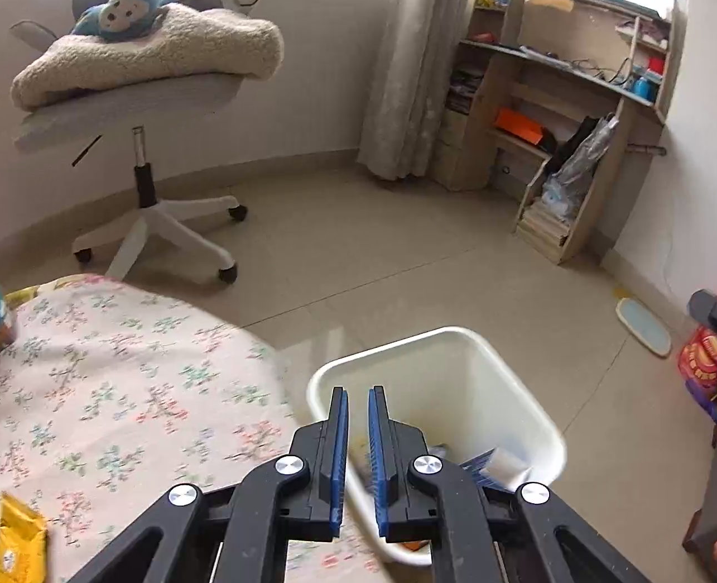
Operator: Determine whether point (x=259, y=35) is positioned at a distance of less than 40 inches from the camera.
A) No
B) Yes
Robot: B) Yes
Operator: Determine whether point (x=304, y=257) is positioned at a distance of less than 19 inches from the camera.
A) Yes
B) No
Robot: B) No
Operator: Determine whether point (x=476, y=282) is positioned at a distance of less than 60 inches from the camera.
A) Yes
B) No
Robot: A) Yes
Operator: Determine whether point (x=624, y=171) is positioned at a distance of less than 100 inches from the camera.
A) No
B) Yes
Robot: B) Yes
